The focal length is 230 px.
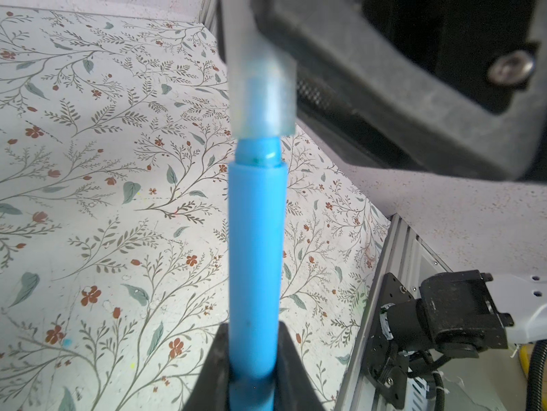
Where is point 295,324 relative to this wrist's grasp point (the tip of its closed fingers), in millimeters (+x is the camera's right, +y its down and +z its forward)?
(37, 100, 221)

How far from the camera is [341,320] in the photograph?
36.2cm

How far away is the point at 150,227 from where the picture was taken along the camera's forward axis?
0.273 m

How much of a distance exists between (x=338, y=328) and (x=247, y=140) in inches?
14.30

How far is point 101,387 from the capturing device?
18.6cm

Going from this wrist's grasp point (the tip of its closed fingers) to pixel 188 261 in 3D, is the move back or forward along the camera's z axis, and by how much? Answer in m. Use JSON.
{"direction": "forward", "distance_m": 0.184}

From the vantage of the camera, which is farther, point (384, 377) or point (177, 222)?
point (384, 377)

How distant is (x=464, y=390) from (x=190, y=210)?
21.15 inches

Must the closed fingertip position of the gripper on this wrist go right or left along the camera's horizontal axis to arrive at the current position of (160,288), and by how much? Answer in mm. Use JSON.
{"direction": "left", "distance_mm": 117}

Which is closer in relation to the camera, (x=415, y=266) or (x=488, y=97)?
(x=488, y=97)

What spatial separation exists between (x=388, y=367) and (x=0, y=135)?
0.561 metres

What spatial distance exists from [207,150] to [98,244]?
0.701 feet

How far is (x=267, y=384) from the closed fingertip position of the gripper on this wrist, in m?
0.022

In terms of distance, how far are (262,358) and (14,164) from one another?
1.080 feet

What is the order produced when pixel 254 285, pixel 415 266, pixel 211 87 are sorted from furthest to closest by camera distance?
pixel 415 266, pixel 211 87, pixel 254 285

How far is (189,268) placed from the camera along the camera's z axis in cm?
27.5

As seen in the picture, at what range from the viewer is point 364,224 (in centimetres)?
53.0

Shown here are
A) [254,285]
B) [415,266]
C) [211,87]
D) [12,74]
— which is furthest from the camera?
[415,266]

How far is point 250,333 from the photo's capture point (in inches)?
2.62

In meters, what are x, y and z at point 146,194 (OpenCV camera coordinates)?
(-0.169, -0.014, 0.291)

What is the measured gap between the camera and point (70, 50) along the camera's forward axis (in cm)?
33.8

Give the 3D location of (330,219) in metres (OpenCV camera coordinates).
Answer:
(0.111, 0.026, 0.473)

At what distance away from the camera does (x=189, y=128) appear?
1.284 feet

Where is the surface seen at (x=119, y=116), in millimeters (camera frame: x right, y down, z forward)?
(-234, -126, 327)

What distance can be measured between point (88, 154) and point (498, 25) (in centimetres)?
36.3

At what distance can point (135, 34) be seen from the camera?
442 millimetres
